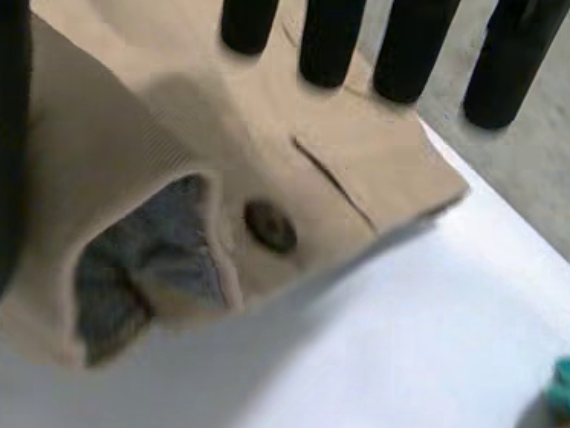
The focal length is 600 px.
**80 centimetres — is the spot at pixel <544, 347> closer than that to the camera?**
Yes.

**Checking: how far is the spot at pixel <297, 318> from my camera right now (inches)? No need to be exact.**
Approx. 9 inches.

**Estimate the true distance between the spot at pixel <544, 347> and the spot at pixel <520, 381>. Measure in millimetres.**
Approx. 63 millimetres.

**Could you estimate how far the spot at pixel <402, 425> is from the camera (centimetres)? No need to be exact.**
Approx. 22 centimetres.

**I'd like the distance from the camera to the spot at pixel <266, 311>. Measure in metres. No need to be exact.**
Approx. 0.21 metres.

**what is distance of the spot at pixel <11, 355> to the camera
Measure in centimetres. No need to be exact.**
Approx. 14 centimetres.

